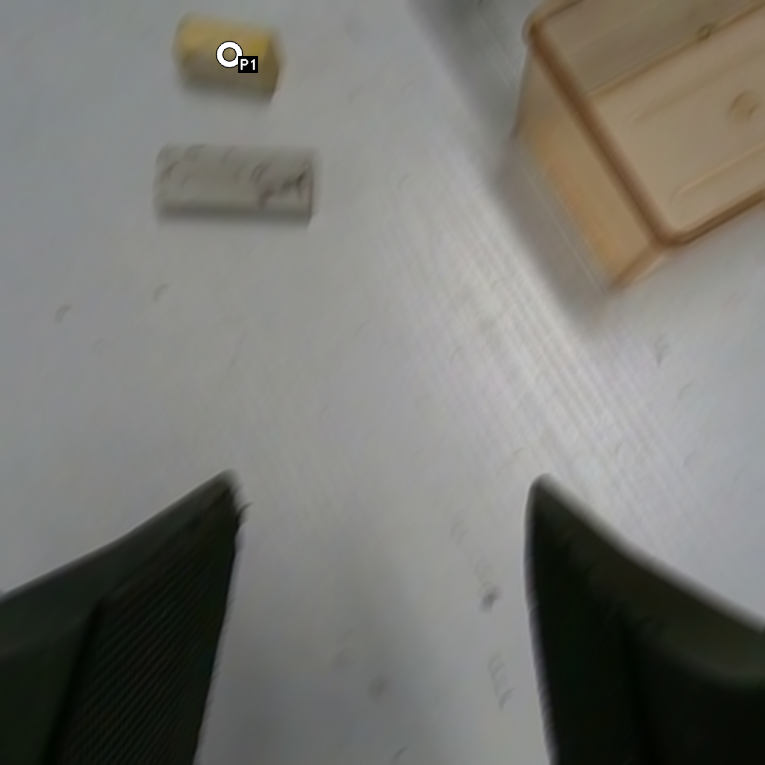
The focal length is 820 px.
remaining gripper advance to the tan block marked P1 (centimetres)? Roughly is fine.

about 18 cm

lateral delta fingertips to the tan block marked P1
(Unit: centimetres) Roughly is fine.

left 6 cm

